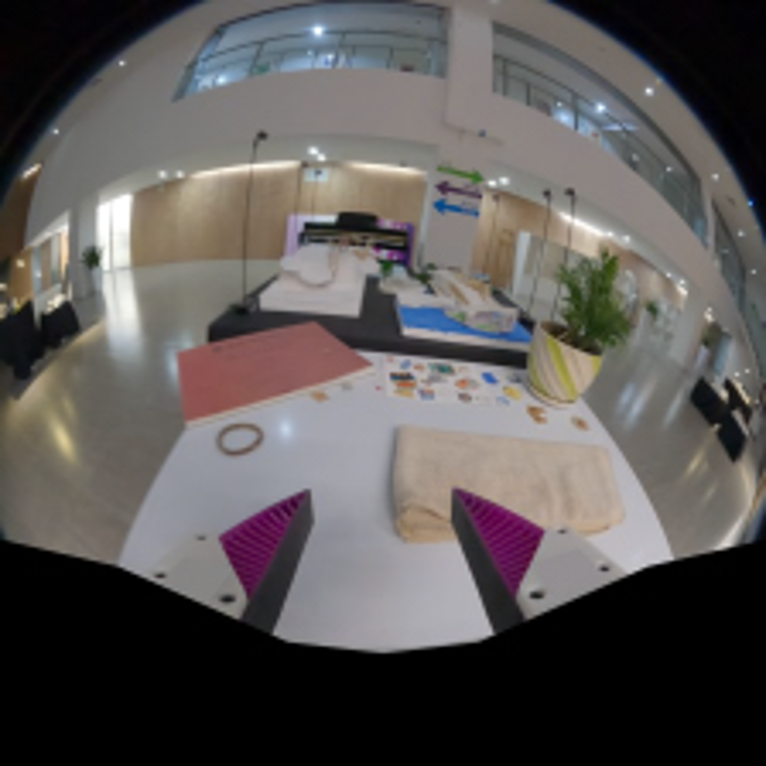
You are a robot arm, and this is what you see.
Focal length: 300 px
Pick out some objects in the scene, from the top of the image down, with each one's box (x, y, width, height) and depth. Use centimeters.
black microphone stand: [233, 130, 34, 185]; 88.7 cm
potted green plant: [527, 250, 102, 157]; 51.5 cm
white cloth: [260, 253, 106, 65]; 95.2 cm
blue folder: [400, 304, 130, 38]; 90.5 cm
red book: [178, 321, 195, 103]; 55.0 cm
sticker sheet: [383, 356, 144, 51]; 61.0 cm
beige folded towel: [393, 427, 233, 117]; 36.8 cm

